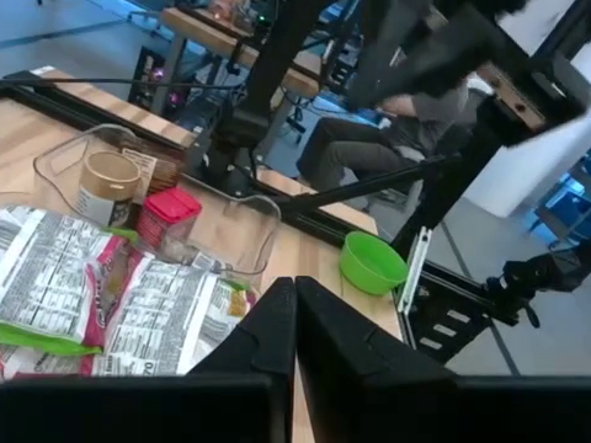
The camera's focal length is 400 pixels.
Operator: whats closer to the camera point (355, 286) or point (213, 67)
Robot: Point (355, 286).
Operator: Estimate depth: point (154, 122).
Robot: 0.797 m.
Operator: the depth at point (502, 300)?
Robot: 0.791 m.
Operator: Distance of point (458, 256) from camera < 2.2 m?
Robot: Nope.
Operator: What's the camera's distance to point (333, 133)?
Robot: 2.285 m.
